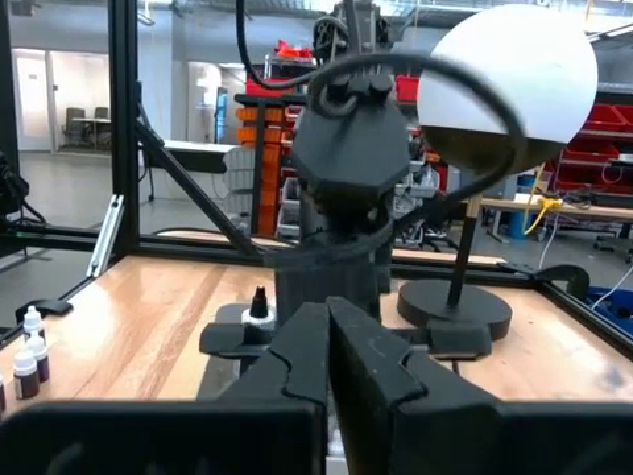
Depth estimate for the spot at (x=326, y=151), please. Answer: Approx. 233 millimetres
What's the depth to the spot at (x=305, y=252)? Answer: Approx. 235 millimetres
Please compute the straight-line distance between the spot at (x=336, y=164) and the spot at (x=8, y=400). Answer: Approx. 357 millimetres
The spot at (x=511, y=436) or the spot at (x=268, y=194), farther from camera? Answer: The spot at (x=268, y=194)
